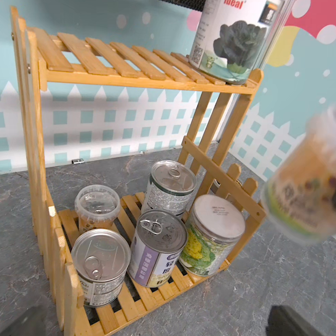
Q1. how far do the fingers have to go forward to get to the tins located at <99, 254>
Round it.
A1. approximately 17 cm

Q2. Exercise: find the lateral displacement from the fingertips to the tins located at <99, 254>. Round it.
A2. left by 7 cm

